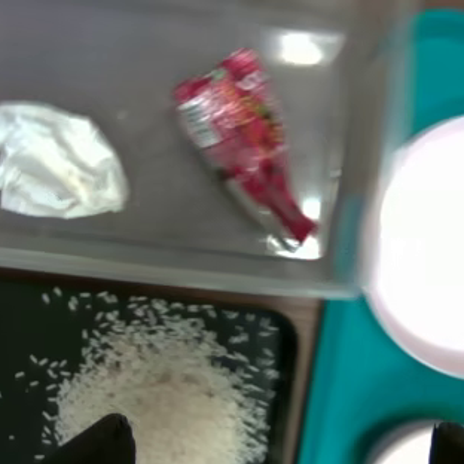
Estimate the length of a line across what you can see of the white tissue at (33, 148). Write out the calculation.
True size ~ 6.6 cm
Endpoints: (33, 104), (33, 214)
Apparent size = 214 - 104 = 110 px
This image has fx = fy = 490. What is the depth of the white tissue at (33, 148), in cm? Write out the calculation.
Distance = focal length * true size / apparent size = 490 * 6.6 / 110 = 29.4 cm
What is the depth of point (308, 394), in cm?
34.8
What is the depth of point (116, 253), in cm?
32.8
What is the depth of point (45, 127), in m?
0.282
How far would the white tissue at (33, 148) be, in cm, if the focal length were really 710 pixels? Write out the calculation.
Distance = focal length * true size / apparent size = 710 * 6.6 / 110 = 42.6 cm
